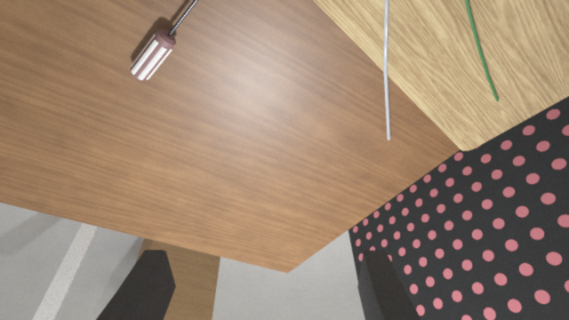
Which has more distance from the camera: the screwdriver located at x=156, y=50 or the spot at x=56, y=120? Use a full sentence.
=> Out of the spot at x=56, y=120 and the screwdriver located at x=156, y=50, the one further from the camera is the spot at x=56, y=120.
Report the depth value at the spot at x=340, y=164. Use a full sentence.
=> The spot at x=340, y=164 appears at a camera distance of 480 mm.
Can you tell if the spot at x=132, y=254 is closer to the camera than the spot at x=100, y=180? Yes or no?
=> No
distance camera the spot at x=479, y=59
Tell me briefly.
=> The spot at x=479, y=59 is at a depth of 353 mm.
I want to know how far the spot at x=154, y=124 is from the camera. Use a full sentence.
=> The range from the camera to the spot at x=154, y=124 is 415 mm.
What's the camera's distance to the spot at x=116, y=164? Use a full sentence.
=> The camera is separated from the spot at x=116, y=164 by 470 mm.
